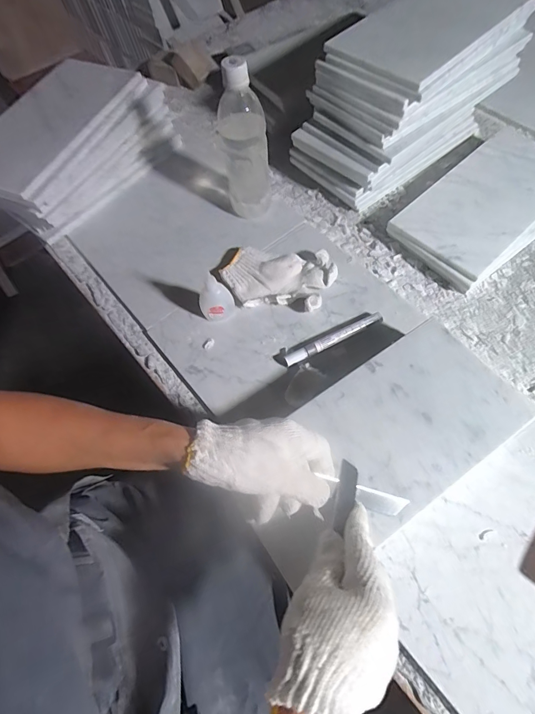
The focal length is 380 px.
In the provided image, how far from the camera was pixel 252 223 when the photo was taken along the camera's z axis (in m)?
0.626

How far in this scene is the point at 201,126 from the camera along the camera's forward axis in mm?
768

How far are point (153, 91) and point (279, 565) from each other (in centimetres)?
73.7

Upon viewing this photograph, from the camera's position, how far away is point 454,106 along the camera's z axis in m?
0.589

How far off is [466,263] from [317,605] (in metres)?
0.470

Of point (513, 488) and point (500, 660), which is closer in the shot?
point (500, 660)

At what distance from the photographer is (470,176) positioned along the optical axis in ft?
1.992

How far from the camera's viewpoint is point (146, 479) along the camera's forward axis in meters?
0.509

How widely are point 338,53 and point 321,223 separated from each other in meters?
0.218

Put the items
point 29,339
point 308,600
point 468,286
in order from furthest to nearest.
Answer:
point 29,339 > point 468,286 > point 308,600

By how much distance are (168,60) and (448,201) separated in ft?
2.082

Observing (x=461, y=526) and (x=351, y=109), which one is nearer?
(x=461, y=526)

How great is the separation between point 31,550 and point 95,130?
599 mm

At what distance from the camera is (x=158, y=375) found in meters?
0.524

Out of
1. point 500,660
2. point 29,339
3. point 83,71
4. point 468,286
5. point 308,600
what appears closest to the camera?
point 308,600

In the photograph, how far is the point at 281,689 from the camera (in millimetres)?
232

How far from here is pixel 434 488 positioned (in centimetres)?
36.7

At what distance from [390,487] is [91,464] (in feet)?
0.918

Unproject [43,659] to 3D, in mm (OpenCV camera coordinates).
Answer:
(-122, 166, 207)

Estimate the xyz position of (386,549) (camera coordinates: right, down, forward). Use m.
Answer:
(0.126, 0.203, 0.396)

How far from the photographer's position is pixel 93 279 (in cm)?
60.7

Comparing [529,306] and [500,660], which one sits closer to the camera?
[500,660]

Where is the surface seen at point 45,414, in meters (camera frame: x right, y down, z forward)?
(-0.191, 0.050, 0.332)
